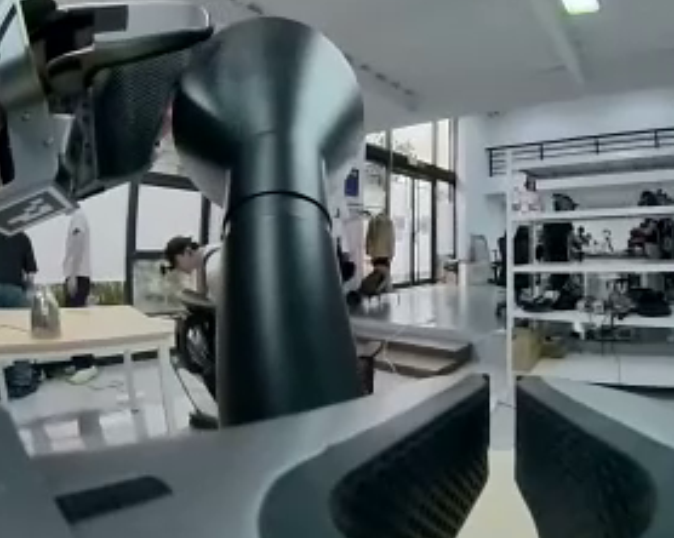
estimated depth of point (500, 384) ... 293.3 centimeters
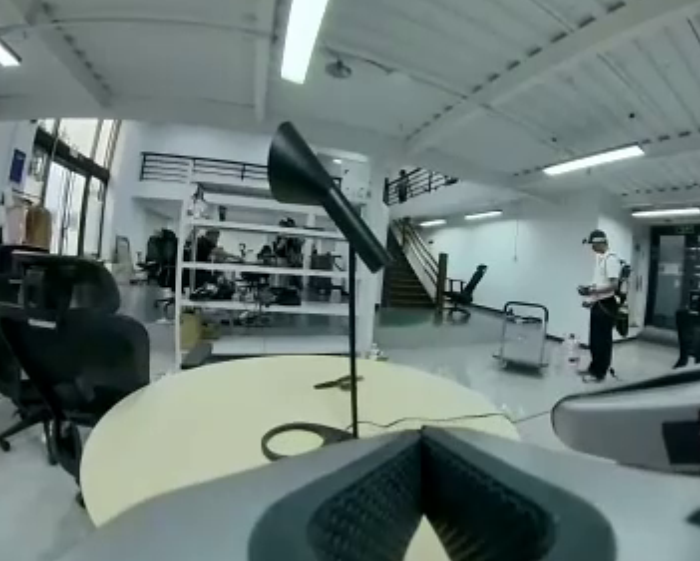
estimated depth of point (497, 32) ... 167.7 centimeters
